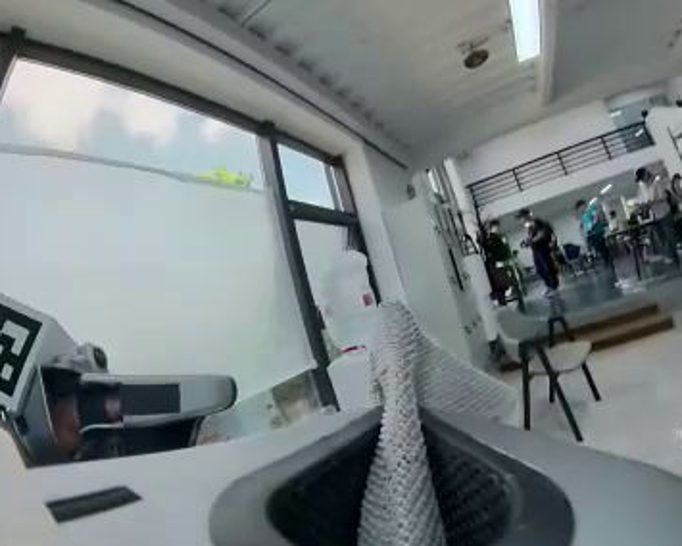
Q1. How much distance separates the camera from the surface at x=488, y=364? Answer in m.
A1. Around 2.49 m

Q2. Estimate the distance from the camera to the surface at x=619, y=300. Answer in m.
A2. Around 2.23 m

Q3. What is the depth value of the surface at x=252, y=122? Answer in m.
A3. Around 2.01 m

Q4. So is the surface at x=402, y=162 further from the camera than 1.7 m, would you say? (Y/N)
A4. Y

Q5. Which lies at a shorter distance from the camera: the surface at x=602, y=316 or the surface at x=152, y=329?
A5. The surface at x=152, y=329

Q6. Estimate, in the real 3D scene, the distance from the surface at x=152, y=329 to the surface at x=402, y=162. Answer in m.
A6. Around 3.15 m

